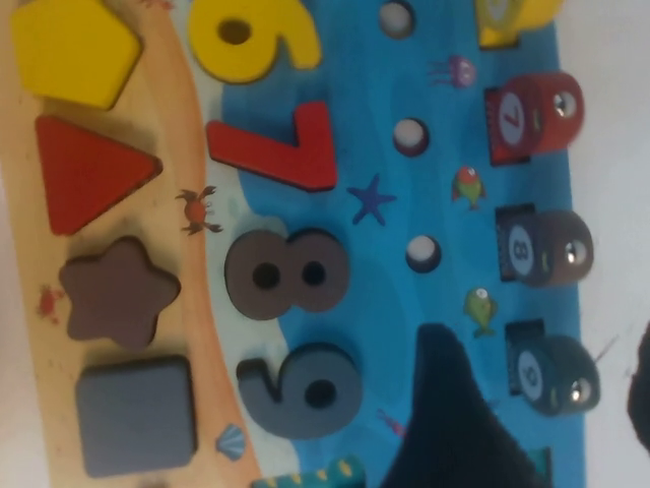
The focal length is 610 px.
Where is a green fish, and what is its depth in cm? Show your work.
Pixel: (481, 309)
Endpoints: (480, 288), (480, 337)
Size in pixels = 337 - 288 = 49 px
Physical size ≈ 1.7 cm
Depth = focal length × physical size / size in pixels = 610 × 1.7 / 49 = 21.2 cm
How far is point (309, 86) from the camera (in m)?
0.194
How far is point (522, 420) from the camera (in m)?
0.215
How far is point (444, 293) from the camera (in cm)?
20.5
